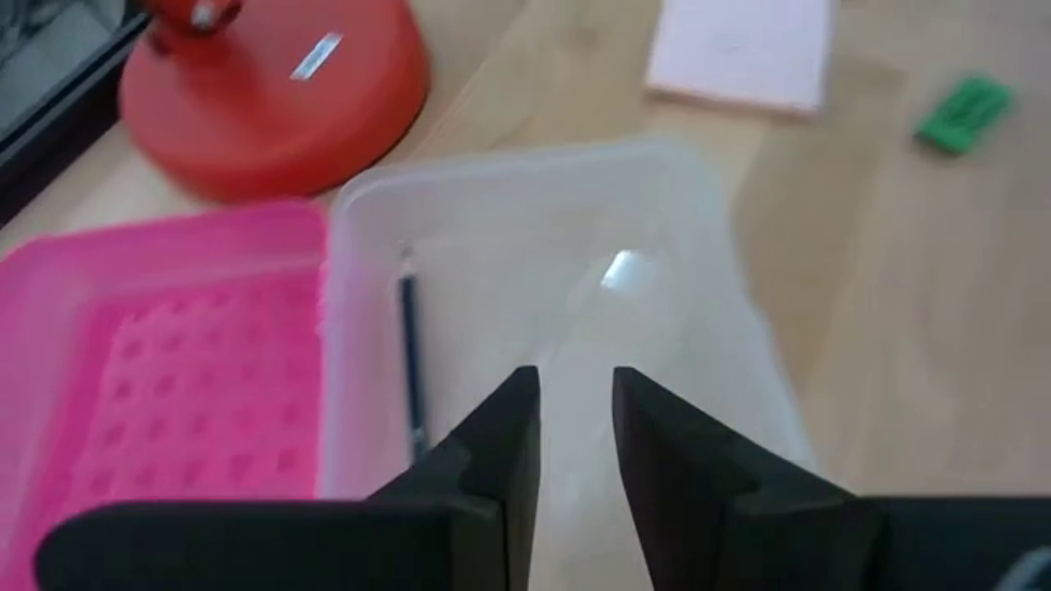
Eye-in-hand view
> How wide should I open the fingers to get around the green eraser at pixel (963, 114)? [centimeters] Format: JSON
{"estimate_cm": 2.2}
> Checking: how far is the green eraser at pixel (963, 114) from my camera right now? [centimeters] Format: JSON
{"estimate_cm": 21.9}
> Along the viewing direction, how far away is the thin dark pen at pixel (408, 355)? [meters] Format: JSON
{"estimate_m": 0.194}
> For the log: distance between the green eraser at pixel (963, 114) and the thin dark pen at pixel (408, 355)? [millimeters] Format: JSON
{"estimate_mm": 247}
